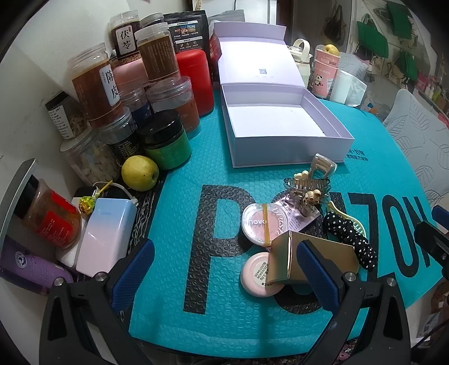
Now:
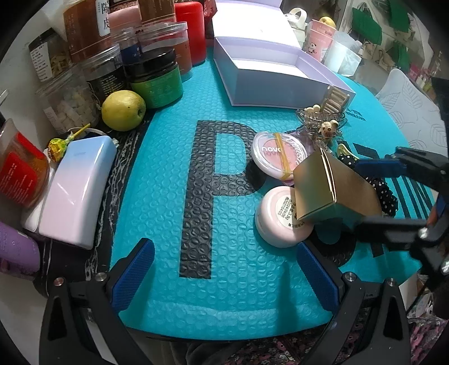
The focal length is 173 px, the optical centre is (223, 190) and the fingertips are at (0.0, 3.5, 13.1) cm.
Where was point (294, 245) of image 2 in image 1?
[267, 297]
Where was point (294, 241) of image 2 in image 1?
[265, 295]
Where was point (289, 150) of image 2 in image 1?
[273, 220]
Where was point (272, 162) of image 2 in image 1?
[256, 234]
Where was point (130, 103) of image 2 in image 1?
[145, 171]
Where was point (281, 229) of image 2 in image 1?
[255, 287]
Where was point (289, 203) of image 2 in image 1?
[265, 267]
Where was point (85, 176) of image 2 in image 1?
[113, 233]
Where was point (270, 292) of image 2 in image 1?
[246, 327]
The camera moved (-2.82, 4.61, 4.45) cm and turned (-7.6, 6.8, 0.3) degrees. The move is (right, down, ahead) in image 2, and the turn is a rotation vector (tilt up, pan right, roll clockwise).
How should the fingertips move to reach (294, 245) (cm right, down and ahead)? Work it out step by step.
Same point in image 1: (267, 297)
Lens distortion: significant, but it mostly cancels in the depth
Corrected for the turn = (267, 297) rotated by (7.6, -6.8, -0.3) degrees = (244, 265)
Shift in x = 244 - 294 = -50 px
Pixels from centre = 244 - 223 = 21 px
Depth = (focal length * move right - pixels from centre * move ahead) / shift = (173 * (-2.82) - 21 * 4.45) / (-50) = (-487.86 - 93.45) / (-50) = -581.31 / (-50) = 11.6 cm
Right of the camera ≈ 5.2 cm
Down from the camera ≈ 4.1 cm
Offset = (right, down, depth) - fingertips = (5.2, 4.1, 11.6) - (0.0, 3.5, 13.1) = (5.2, 0.6, -1.5) cm
Is that point where the fingertips would close? no
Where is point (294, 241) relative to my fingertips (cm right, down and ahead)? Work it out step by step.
Same point in image 1: (265, 295)
Lens distortion: significant, but it mostly cancels in the depth
Corrected for the turn = (265, 295) rotated by (7.6, -6.8, -0.3) degrees = (242, 264)
Shift in x = 242 - 294 = -52 px
Pixels from centre = 242 - 223 = 19 px
Depth = (focal length * move right - pixels from centre * move ahead) / shift = (173 * (-2.82) - 19 * 4.45) / (-52) = (-487.86 - 84.55) / (-52) = -572.41 / (-52) = 11.0 cm
Right of the camera ≈ 4.9 cm
Down from the camera ≈ 3.6 cm
Offset = (right, down, depth) - fingertips = (4.9, 3.6, 11.0) - (0.0, 3.5, 13.1) = (4.9, 0.1, -2.1) cm
Is that point where the fingertips would close? maybe
